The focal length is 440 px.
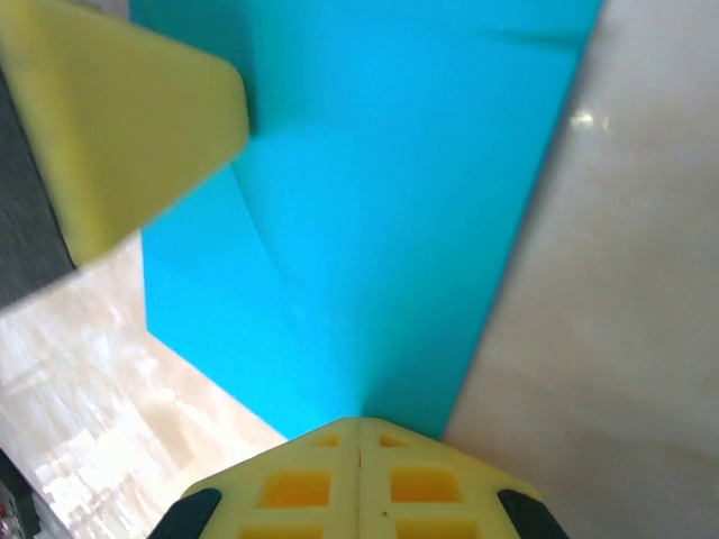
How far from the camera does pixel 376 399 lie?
0.288 feet

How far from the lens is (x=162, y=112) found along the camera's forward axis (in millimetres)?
60

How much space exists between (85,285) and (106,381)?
4.0cm

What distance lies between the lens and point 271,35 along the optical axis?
0.08m

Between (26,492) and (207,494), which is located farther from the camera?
(26,492)

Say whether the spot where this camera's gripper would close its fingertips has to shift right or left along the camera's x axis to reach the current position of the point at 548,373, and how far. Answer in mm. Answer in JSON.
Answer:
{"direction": "right", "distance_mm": 28}

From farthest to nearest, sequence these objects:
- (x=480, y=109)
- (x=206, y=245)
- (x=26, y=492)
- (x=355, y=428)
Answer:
(x=26, y=492), (x=206, y=245), (x=355, y=428), (x=480, y=109)

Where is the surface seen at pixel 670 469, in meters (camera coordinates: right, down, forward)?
(0.043, 0.027, 0.060)

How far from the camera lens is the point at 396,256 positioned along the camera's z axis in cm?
7.5

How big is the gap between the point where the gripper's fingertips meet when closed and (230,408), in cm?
4.6

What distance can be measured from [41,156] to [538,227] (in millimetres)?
61

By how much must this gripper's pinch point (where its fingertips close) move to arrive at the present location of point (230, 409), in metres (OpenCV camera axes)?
(-0.036, 0.002, 0.029)

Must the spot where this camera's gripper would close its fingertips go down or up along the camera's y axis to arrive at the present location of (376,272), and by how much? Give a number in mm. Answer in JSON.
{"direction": "up", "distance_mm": 36}

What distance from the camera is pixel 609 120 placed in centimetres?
5.3

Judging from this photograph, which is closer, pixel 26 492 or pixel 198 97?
pixel 198 97

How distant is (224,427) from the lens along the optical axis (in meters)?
0.13

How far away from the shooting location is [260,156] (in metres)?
0.09

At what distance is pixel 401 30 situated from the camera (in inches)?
2.48

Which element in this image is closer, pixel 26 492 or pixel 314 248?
pixel 314 248

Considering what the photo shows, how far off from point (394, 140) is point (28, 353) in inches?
8.97

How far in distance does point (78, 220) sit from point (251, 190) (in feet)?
0.14

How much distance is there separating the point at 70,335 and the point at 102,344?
1.08 inches

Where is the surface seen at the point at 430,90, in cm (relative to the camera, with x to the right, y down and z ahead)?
(1.0, -2.7, 6.3)

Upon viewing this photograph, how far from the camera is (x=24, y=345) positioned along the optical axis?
0.21 meters

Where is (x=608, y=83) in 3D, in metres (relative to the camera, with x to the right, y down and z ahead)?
(0.029, -0.023, 0.052)

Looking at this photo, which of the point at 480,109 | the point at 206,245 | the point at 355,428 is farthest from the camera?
the point at 206,245
